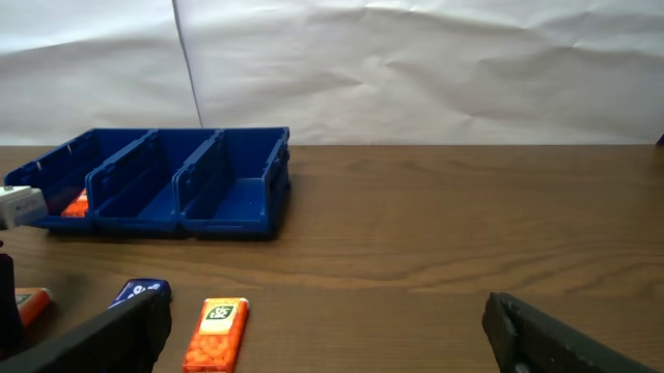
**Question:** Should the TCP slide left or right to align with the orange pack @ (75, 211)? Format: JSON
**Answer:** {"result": "left"}

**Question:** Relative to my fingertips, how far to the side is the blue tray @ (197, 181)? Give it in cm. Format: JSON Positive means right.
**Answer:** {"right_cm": -15.8}

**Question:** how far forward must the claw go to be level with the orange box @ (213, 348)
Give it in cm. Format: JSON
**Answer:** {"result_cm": 9.1}

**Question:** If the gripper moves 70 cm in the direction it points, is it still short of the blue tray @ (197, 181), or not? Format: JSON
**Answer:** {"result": false}

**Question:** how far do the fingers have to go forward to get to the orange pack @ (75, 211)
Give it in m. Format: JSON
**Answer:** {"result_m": 0.273}

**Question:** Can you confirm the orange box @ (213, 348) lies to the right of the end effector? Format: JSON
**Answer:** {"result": false}

